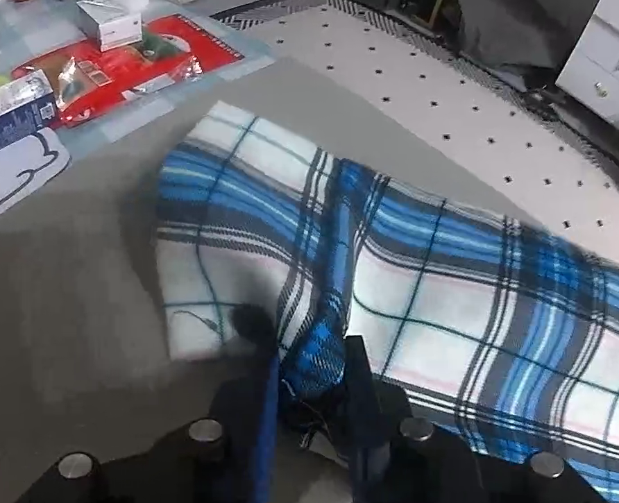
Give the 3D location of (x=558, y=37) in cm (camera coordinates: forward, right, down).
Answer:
(113.2, 84.5, -71.9)

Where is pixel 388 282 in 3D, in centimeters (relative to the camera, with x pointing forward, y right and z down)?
(16.8, 3.2, 1.2)

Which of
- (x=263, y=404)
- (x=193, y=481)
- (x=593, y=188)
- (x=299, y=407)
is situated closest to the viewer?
(x=193, y=481)

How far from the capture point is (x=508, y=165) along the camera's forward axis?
1011mm

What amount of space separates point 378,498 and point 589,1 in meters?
1.521

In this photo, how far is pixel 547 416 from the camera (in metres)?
0.146

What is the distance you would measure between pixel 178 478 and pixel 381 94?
1.154m

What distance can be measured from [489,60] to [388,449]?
150.0 centimetres

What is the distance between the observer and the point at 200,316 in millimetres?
148

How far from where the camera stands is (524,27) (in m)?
1.173

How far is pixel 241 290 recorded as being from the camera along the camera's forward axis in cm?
14.6

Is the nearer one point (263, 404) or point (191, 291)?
point (263, 404)

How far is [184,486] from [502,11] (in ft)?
5.127

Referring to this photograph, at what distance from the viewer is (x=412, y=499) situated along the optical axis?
6.5 centimetres

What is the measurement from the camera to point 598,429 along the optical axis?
0.140 meters

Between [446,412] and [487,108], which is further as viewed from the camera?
[487,108]

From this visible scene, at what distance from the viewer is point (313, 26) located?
128.1cm

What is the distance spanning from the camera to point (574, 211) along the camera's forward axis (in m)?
0.961

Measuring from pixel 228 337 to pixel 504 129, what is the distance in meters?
1.194

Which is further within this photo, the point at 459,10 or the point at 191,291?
the point at 459,10

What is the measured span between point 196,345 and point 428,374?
3.43 inches

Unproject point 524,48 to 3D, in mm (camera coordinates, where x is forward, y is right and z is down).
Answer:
(1198, 731, -685)

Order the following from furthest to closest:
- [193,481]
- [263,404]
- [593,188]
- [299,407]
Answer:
[593,188] > [299,407] > [263,404] > [193,481]
